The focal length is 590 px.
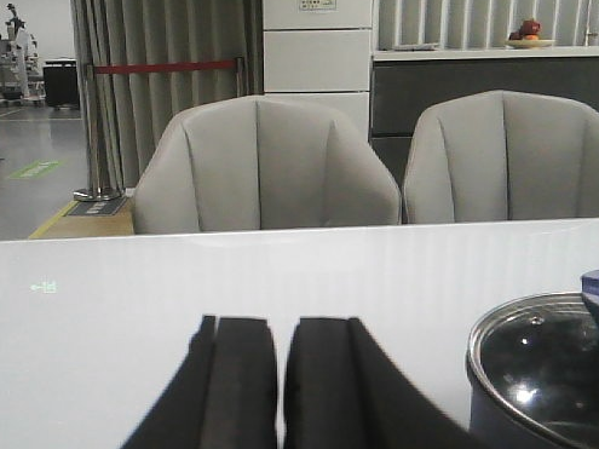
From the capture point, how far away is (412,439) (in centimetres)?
7.6

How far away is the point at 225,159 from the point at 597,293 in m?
0.827

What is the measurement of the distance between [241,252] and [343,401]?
0.709 m

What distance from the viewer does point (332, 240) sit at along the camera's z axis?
0.844 meters

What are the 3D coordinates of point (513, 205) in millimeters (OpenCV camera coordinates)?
(415, -38, 1176)

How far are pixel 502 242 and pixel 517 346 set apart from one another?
0.495 meters

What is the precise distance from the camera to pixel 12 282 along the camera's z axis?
695 millimetres

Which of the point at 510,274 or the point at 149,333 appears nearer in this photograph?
the point at 149,333

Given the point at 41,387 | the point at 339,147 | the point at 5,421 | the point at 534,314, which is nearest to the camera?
the point at 534,314

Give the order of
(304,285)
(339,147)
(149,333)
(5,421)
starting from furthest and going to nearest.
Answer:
(339,147)
(304,285)
(149,333)
(5,421)

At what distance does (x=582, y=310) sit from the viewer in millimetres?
395

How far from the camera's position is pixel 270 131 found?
3.663 ft

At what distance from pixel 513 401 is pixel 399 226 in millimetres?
584

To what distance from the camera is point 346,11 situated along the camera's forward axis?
2.777 m

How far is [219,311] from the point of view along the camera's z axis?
622 millimetres

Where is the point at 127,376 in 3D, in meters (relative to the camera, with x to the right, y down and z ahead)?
(-0.145, 0.129, 0.502)

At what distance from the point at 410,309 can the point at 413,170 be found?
19.96 inches

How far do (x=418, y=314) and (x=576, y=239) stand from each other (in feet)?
1.165

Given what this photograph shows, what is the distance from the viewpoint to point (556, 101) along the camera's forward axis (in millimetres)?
1182

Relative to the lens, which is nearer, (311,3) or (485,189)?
(485,189)

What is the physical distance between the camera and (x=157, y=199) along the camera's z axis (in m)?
0.987

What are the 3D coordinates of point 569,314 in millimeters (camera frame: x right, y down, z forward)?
(172, 57, 390)

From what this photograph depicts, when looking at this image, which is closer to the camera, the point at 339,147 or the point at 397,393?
the point at 397,393
